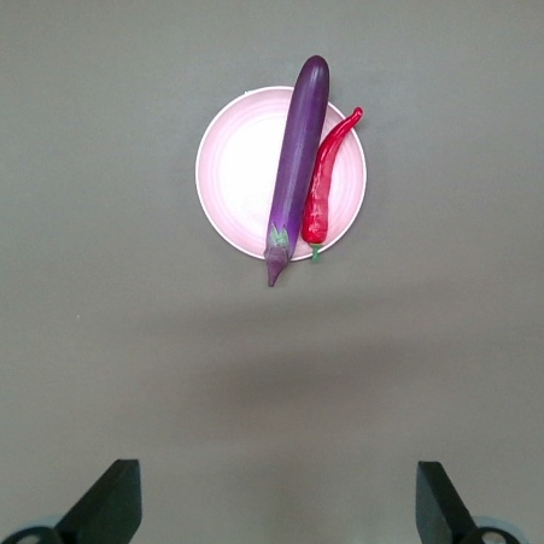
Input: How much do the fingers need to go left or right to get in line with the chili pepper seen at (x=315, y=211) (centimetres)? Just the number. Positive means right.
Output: +1.6
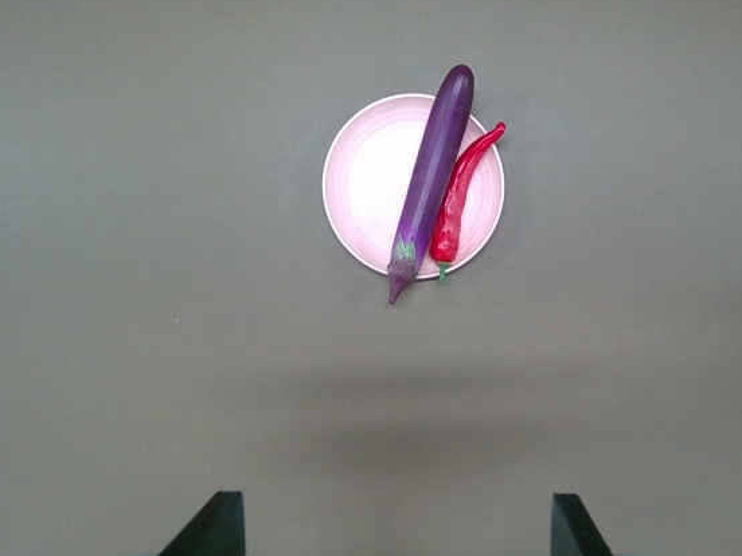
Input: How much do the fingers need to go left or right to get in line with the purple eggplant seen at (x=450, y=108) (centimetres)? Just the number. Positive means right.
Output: +2.8
